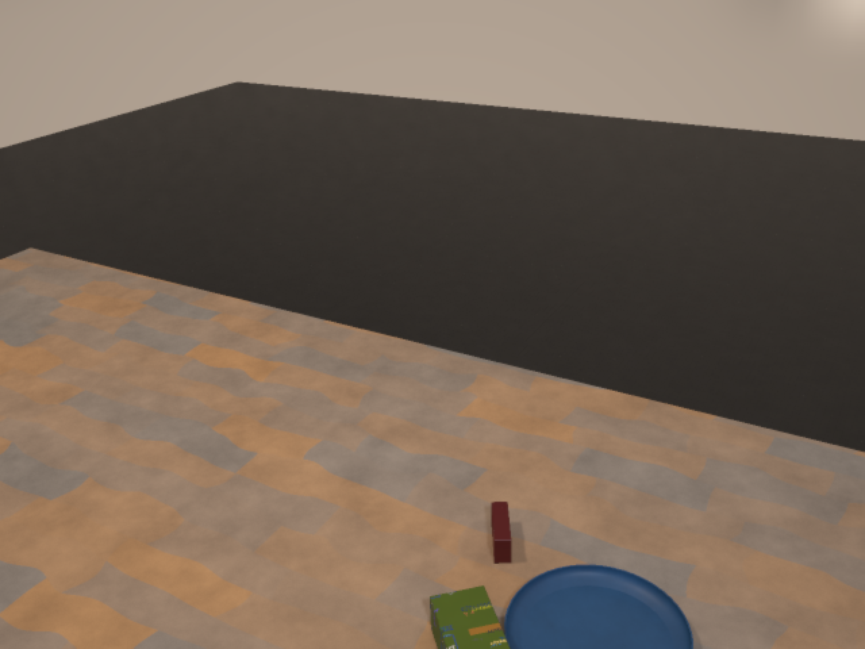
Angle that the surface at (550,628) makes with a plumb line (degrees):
90
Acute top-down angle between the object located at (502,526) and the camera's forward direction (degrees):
2
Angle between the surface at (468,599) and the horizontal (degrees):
0
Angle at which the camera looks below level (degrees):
27
